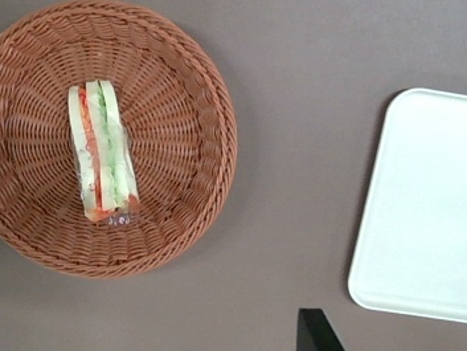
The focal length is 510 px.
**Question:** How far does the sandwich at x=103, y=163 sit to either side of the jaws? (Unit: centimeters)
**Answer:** Left 6.8cm

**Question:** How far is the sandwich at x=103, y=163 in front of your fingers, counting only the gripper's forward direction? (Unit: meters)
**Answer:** 0.332m

